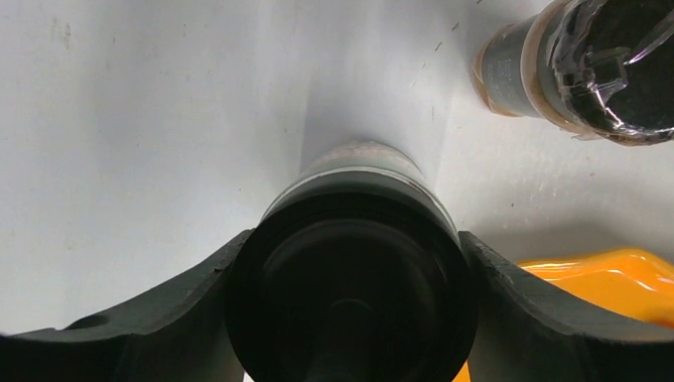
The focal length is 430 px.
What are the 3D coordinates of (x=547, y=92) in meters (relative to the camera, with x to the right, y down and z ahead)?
(0.054, -0.025, 0.108)

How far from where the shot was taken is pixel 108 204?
0.224 metres

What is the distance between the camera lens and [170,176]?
217 millimetres

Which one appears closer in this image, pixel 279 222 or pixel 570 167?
pixel 279 222

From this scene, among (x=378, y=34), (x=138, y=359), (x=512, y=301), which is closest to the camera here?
(x=138, y=359)

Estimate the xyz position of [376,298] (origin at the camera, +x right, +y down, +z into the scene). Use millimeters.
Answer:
(9, 25, 101)

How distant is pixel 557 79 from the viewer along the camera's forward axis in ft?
0.325

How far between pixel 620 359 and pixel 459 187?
15.8cm

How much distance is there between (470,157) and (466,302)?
11.2cm

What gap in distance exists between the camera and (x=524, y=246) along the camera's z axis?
20.7 cm

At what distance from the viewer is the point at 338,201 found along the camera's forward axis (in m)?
0.100

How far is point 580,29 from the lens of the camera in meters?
0.091

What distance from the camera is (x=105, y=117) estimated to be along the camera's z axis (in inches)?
8.43

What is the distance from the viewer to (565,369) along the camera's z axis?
0.210ft

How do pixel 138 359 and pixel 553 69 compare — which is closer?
pixel 138 359

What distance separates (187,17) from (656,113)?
18.7 centimetres

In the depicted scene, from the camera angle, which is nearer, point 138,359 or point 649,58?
point 138,359

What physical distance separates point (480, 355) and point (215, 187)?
0.490ft

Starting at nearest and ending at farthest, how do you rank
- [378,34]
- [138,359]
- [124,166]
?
[138,359] < [378,34] < [124,166]

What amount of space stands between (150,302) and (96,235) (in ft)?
0.534

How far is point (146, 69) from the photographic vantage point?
20.7 cm

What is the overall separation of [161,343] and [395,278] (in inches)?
2.00

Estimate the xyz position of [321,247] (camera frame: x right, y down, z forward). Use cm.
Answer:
(-0.3, 1.3, 10.1)
